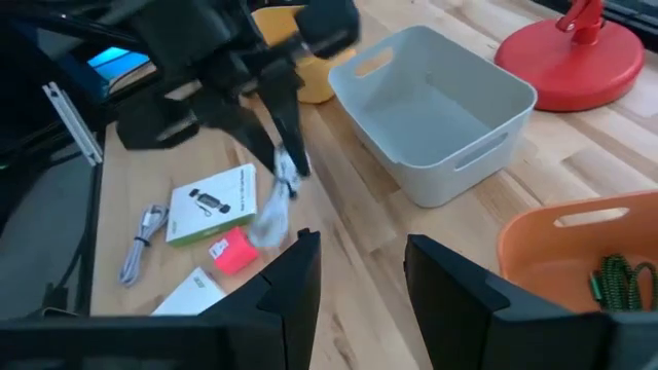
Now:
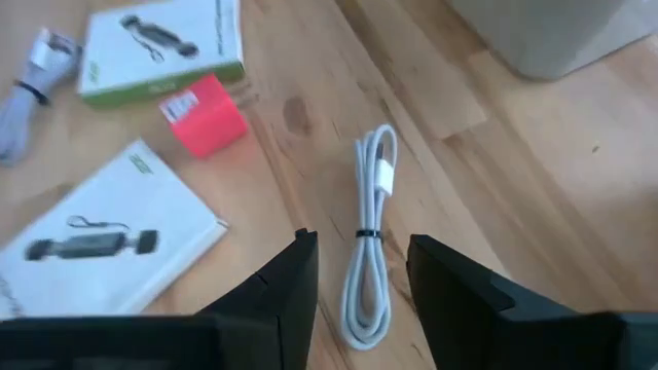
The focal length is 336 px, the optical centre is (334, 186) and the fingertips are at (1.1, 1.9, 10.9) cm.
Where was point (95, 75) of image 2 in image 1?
[174, 228]
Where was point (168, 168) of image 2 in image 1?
[213, 283]
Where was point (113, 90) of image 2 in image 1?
[184, 237]
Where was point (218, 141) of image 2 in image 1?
[241, 264]
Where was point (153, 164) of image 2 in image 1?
[206, 282]
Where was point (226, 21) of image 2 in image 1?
[246, 188]
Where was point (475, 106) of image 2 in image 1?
[390, 228]
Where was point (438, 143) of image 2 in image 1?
[367, 255]
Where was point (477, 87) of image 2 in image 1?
[392, 215]
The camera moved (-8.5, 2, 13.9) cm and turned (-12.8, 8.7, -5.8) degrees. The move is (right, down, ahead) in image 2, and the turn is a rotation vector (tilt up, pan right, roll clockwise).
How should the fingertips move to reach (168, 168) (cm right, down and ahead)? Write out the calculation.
Same point in image 1: (213, 283)
Lens distortion: small, but the shift is too small to rely on once the turn is undone
Estimated depth: about 19.9 cm
Right of the camera: about -10.0 cm
Down from the camera: about -1.1 cm
From the fingertips = (right, down, depth) - fingertips = (-10.0, -1.1, 19.9) - (1.1, 1.9, 10.9) = (-11.1, -3.0, 9.0) cm
If I closed now, would that point be between the fingertips? no
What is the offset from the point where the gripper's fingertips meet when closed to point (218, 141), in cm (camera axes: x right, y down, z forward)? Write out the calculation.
Same point in image 1: (241, 264)
Lens distortion: small
Without the rotation = (241, 264) rotated by (12.8, -8.7, 5.8) degrees = (182, 177)
Shift in x = 182 - 218 = -36 px
Pixels from centre = 182 - 334 = -152 px
Depth = (focal length * move right - pixels from centre * move ahead) / shift = (336 * (-8.5) - (-152) * 13.9) / (-36) = (-2856 - (-2112.8)) / (-36) = -743.2 / (-36) = 20.6 cm
Right of the camera = (x - centre x) * depth / focal length = (218 - 334) * 20.6 / 336 = -7.1 cm
Down from the camera = (y - centre y) * depth / focal length = (141 - 186) * 20.6 / 336 = -2.8 cm
From the fingertips = (right, down, depth) - fingertips = (-7.1, -2.8, 20.6) - (1.1, 1.9, 10.9) = (-8.2, -4.7, 9.7) cm
If I closed now, would that point be between the fingertips? no
